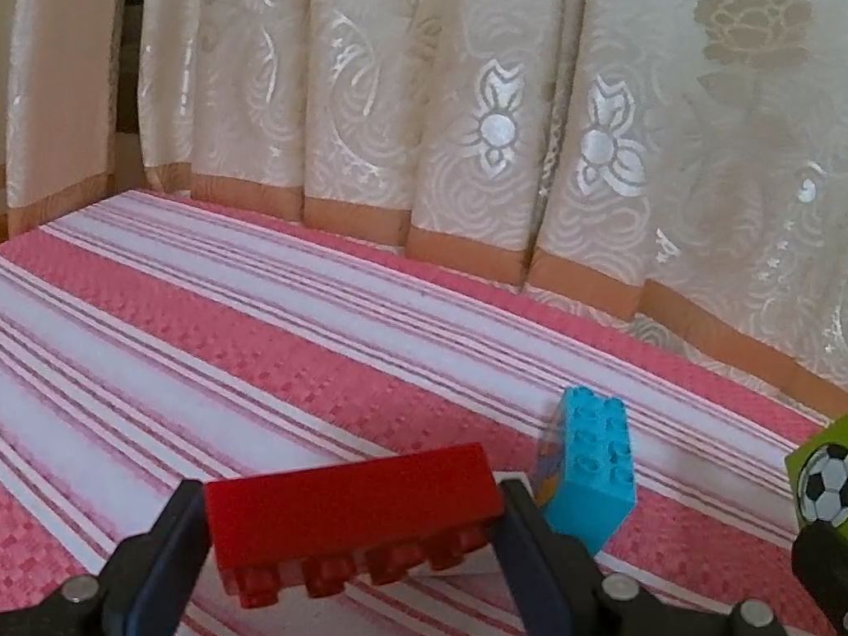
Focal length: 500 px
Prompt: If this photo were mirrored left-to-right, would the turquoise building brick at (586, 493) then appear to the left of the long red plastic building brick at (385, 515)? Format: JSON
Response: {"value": "yes"}

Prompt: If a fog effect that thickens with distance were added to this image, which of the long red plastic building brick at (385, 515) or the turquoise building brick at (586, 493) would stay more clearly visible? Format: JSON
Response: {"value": "the long red plastic building brick"}

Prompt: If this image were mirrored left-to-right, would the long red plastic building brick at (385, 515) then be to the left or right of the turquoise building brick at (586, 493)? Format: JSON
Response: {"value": "right"}

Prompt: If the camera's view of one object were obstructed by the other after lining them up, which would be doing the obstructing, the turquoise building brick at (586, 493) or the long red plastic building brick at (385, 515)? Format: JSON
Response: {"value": "the long red plastic building brick"}

